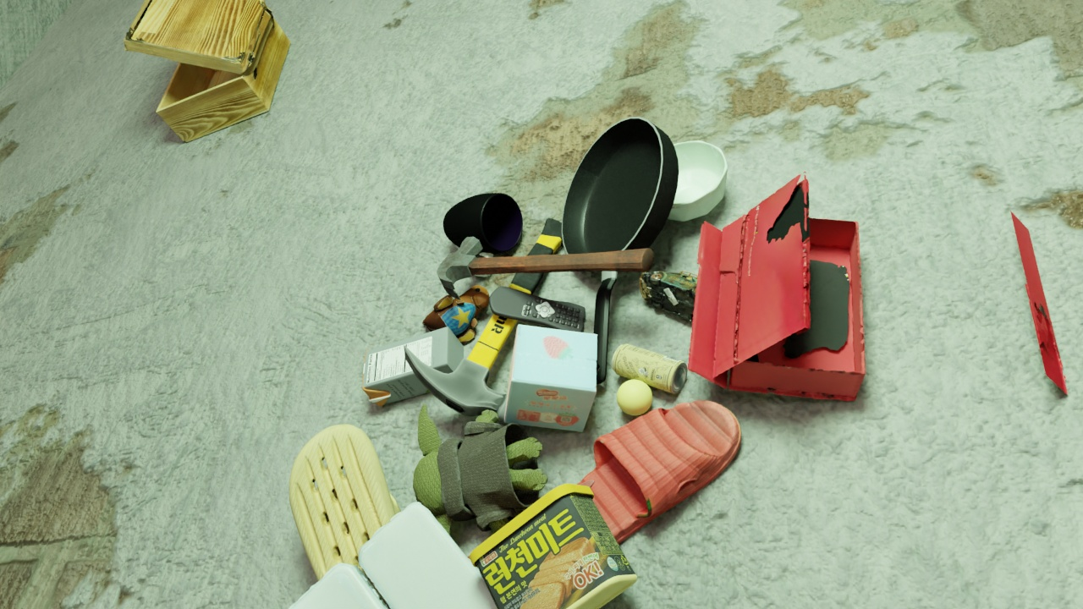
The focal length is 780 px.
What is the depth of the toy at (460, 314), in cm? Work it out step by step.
Opposite edges: (484, 287), (460, 341)
True size ≈ 8.2 cm
Size in the image = √((484 − 460)² + (341 − 287)²) = 59 px
Depth = focal length × true size / size in the image = 780 × 8.2 / 59 = 108.4 cm
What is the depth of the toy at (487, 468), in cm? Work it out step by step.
Opposite edges: (413, 475), (546, 476)
True size ≈ 14.7 cm
Size in the image = √((546 − 413)² + (476 − 475)²) = 133 px
Depth = focal length × true size / size in the image = 780 × 14.7 / 133 = 86.2 cm
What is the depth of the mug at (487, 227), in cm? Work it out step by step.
Opposite edges: (443, 223), (522, 223)
True size ≈ 11.4 cm
Size in the image = 522 − 443 = 79 px
Depth = focal length × true size / size in the image = 780 × 11.4 / 79 = 112.6 cm
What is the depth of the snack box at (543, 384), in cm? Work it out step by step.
Opposite edges: (558, 329), (545, 428)
True size ≈ 11.3 cm
Size in the image = √((558 − 545)² + (428 − 329)²) = 100 px
Depth = focal length × true size / size in the image = 780 × 11.3 / 100 = 88.1 cm
